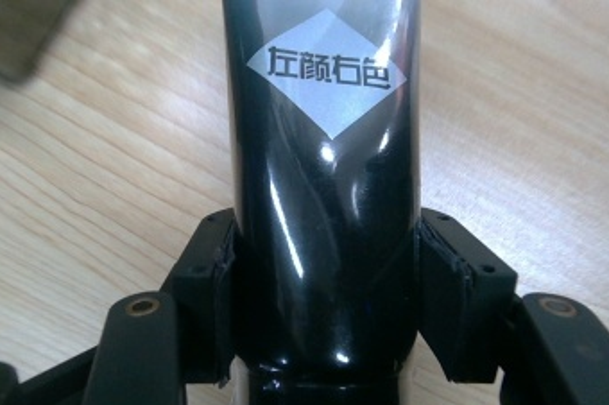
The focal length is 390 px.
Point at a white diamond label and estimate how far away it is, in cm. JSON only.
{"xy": [335, 74], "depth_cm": 7.4}
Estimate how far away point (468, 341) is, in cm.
7.1
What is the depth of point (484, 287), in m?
0.068
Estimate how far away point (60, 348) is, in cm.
14.8
